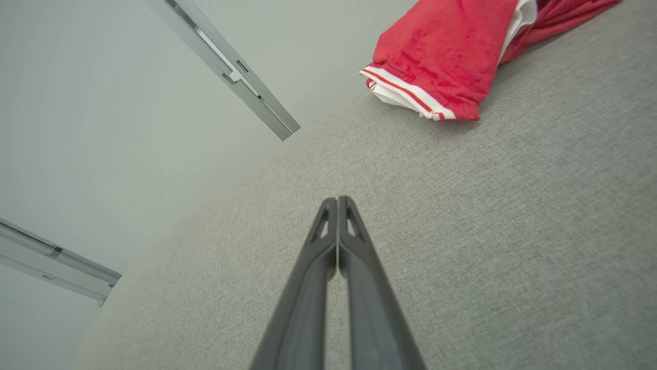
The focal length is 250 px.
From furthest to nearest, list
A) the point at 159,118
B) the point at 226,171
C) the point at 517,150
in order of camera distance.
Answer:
the point at 226,171 > the point at 159,118 > the point at 517,150

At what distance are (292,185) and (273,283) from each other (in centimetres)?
12.7

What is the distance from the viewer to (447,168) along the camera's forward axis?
0.203m

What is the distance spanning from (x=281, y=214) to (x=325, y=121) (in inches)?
7.02

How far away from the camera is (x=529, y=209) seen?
0.153m

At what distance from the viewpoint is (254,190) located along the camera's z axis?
1.267ft

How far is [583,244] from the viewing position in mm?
129

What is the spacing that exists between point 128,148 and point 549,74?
97.5 centimetres

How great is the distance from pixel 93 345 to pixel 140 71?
2.049ft

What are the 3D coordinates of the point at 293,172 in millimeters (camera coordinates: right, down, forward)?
(-44, -15, 346)

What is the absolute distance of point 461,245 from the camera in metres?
0.164

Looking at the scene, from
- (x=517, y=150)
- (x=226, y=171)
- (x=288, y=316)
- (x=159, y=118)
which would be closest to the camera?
(x=288, y=316)

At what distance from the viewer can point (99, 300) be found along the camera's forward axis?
3.325 feet

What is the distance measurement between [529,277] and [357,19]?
69.1 cm

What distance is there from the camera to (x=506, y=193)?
166 millimetres

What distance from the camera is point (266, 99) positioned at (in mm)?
735

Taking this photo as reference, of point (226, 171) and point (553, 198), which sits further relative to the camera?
point (226, 171)

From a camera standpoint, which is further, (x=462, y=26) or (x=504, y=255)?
(x=462, y=26)

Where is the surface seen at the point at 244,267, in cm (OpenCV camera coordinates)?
(-9.0, 9.2, 27.7)

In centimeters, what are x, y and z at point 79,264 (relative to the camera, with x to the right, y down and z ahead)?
(-103.0, 33.5, 101.7)

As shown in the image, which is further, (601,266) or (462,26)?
(462,26)

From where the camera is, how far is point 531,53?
22.6cm

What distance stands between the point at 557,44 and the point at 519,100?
0.247 feet
